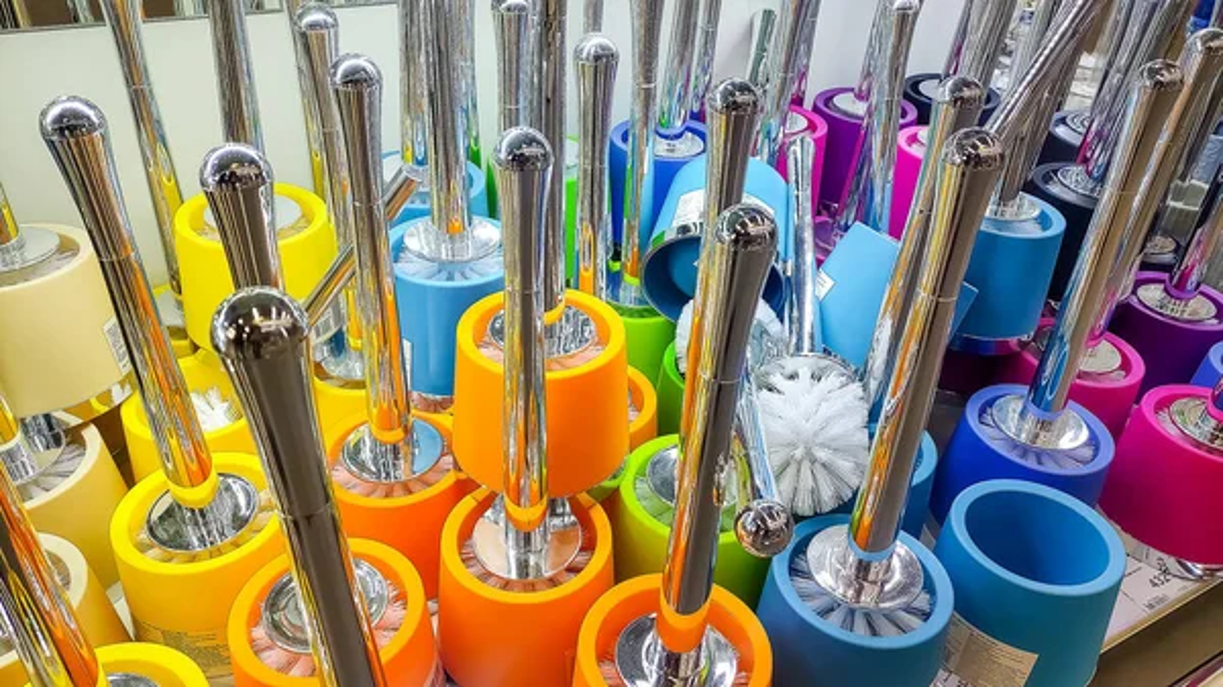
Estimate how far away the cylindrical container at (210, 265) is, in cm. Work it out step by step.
Edge pixels: (202, 192), (202, 348)
Physical size ≈ 6.4 cm
Size in pixels = 348 − 192 = 156 px
Focal length ≈ 960 px
Depth = focal length × physical size ÷ size in pixels = 960 × 6.4 ÷ 156 = 39.4 cm
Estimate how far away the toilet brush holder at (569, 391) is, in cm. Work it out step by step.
Edge pixels: (567, 289), (565, 496)
Physical size ≈ 7.1 cm
Size in pixels = √((567 − 565)² + (496 − 289)²) = 207 px
Depth = focal length × physical size ÷ size in pixels = 960 × 7.1 ÷ 207 = 32.9 cm
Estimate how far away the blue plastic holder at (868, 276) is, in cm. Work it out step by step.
Edge pixels: (828, 256), (954, 331)
Physical size ≈ 6.6 cm
Size in pixels = √((954 − 828)² + (331 − 256)²) = 147 px
Depth = focal length × physical size ÷ size in pixels = 960 × 6.6 ÷ 147 = 43.1 cm
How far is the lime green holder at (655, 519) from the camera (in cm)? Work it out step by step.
Edge pixels: (641, 445), (753, 607)
Physical size ≈ 7.4 cm
Size in pixels = √((753 − 641)² + (607 − 445)²) = 197 px
Depth = focal length × physical size ÷ size in pixels = 960 × 7.4 ÷ 197 = 36.1 cm
